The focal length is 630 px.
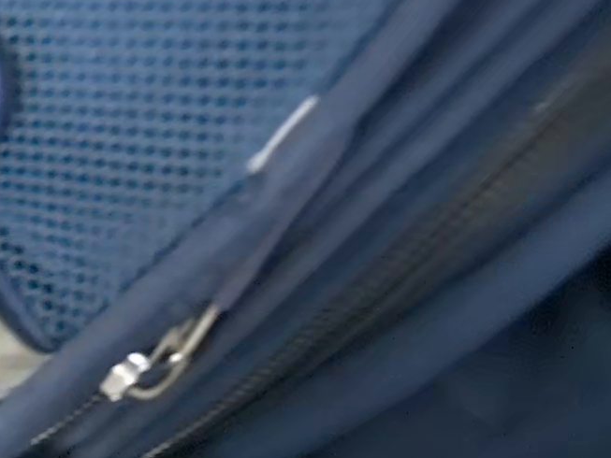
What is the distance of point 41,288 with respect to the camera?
0.068 metres

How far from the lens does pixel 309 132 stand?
71 millimetres

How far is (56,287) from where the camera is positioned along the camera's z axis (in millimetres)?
68

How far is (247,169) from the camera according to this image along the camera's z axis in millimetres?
71

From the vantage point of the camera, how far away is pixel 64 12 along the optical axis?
0.231 feet

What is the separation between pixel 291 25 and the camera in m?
0.072

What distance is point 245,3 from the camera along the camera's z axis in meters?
0.072

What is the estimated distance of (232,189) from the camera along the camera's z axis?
0.071m
